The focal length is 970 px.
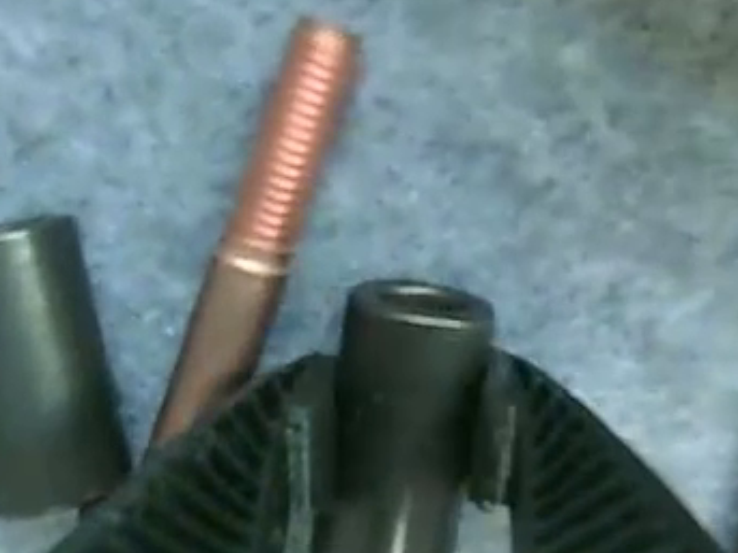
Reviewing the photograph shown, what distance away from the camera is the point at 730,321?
116 millimetres

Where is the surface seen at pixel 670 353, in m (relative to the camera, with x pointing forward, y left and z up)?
(0.119, -0.037, -0.010)

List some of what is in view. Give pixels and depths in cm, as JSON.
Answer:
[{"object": "bolt", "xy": [265, 233], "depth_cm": 11.6}]

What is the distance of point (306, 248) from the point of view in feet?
0.41

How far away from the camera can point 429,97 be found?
117 millimetres

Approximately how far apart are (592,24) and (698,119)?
0.055 ft

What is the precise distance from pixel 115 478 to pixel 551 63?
74mm

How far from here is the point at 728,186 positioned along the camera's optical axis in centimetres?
11.3

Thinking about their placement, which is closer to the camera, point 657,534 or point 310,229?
point 657,534

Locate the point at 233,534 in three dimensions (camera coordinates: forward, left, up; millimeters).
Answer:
(95, 13, -24)

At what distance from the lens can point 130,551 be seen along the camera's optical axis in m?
0.09

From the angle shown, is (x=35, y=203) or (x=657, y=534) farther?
(x=35, y=203)

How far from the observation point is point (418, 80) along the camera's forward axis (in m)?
0.12

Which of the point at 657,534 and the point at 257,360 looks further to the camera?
the point at 257,360

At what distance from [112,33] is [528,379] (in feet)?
0.22

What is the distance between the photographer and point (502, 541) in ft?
0.42

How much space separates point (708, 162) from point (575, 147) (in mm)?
16

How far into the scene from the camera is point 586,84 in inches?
4.44
